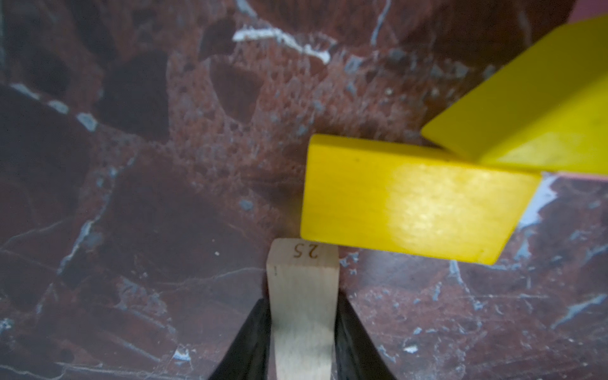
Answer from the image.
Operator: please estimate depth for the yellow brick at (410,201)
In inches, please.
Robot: Approximately 2.3 in.
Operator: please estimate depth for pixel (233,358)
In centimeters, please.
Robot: Approximately 6.3 cm.
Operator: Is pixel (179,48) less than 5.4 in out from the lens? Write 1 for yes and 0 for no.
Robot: 1
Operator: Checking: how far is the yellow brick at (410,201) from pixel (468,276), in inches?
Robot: Approximately 2.1 in.
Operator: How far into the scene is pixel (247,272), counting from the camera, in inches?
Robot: Approximately 3.6 in.
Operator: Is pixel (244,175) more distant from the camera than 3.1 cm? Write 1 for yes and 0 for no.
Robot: 1
